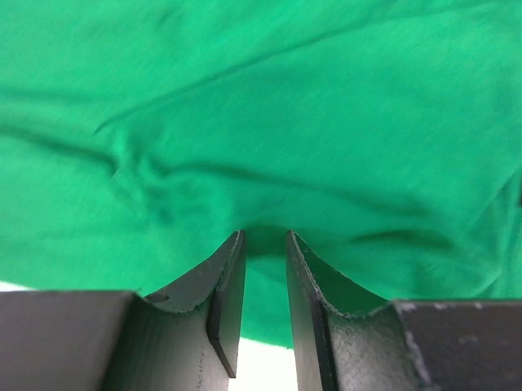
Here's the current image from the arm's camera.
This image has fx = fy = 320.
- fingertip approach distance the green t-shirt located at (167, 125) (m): 0.043
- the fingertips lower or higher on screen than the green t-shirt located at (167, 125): lower
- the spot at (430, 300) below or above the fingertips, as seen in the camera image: below
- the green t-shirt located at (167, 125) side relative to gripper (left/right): left
